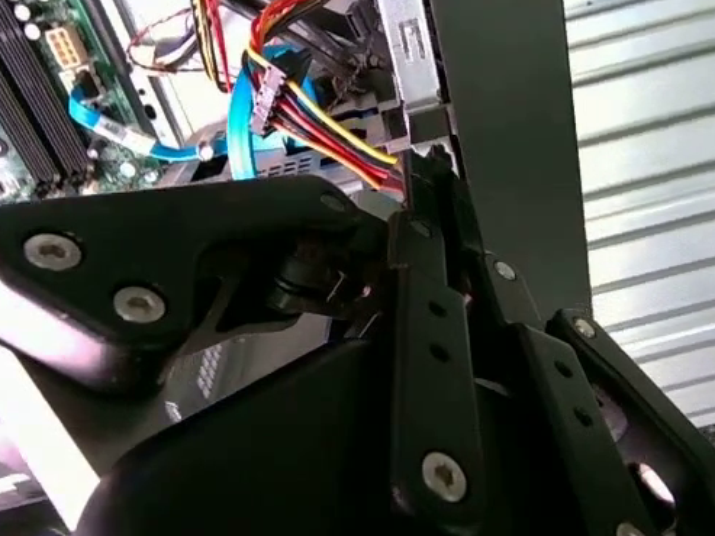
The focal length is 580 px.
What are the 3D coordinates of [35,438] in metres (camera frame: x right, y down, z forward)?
(-0.038, 0.020, 0.070)

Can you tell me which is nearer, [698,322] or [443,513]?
[443,513]

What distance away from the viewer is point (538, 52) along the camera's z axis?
0.501 ft

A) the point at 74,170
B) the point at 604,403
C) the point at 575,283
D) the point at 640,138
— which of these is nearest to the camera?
the point at 604,403

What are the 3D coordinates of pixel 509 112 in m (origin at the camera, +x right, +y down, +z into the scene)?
(0.044, -0.045, 0.162)

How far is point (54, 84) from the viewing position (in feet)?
0.986

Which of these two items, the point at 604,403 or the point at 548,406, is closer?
the point at 548,406

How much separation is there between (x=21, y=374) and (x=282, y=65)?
10.4 centimetres

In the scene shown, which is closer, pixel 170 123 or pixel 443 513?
pixel 443 513

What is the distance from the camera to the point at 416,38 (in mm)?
154

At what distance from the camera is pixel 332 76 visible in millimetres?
269

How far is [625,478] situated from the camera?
0.077m

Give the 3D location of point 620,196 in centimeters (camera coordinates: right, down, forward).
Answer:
(17.6, -4.8, 37.3)

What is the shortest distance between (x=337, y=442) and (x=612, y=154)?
34.2cm

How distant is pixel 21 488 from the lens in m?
0.243

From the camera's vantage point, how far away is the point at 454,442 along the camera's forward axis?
0.070 meters

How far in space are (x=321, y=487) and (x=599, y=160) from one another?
345 mm

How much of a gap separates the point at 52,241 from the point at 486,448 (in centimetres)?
6.4

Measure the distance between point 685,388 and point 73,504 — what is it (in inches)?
19.89

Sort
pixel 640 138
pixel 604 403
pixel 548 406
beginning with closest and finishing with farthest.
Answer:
pixel 548 406, pixel 604 403, pixel 640 138

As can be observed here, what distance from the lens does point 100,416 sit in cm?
7.0

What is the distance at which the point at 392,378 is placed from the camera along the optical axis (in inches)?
3.00

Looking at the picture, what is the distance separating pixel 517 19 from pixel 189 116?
228 mm
